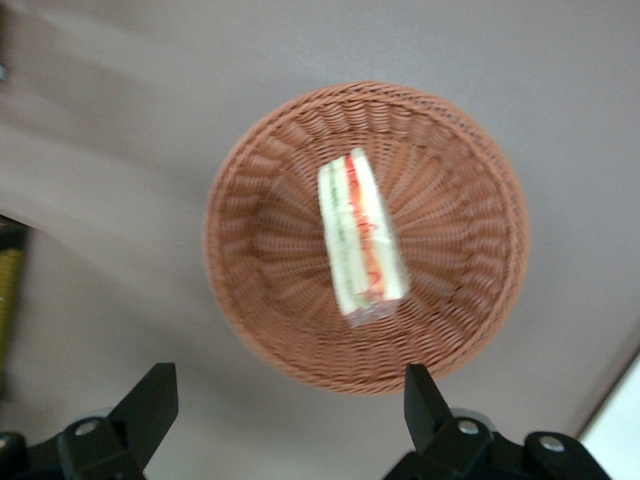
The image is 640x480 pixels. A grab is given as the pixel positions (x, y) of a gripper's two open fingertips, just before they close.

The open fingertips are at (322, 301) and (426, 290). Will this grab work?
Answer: Yes

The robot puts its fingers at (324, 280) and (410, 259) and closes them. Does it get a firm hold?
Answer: Yes

